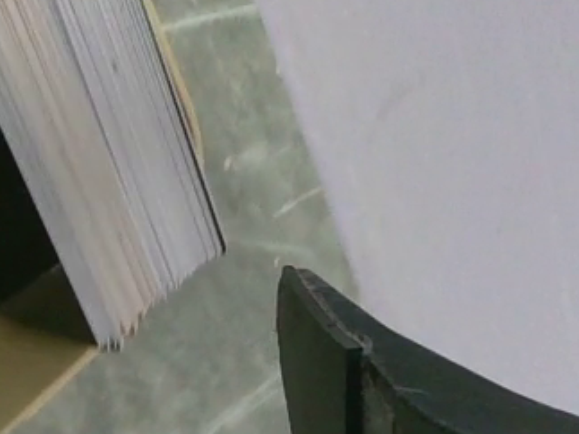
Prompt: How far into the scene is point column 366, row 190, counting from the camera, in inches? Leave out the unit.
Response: 12.6

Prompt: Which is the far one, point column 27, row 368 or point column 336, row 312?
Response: point column 27, row 368

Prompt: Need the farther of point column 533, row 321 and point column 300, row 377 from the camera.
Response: point column 533, row 321

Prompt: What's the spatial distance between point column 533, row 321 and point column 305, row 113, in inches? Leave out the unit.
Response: 4.6

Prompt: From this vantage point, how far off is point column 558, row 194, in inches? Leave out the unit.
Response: 10.7

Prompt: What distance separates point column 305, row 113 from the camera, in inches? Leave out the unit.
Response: 12.3

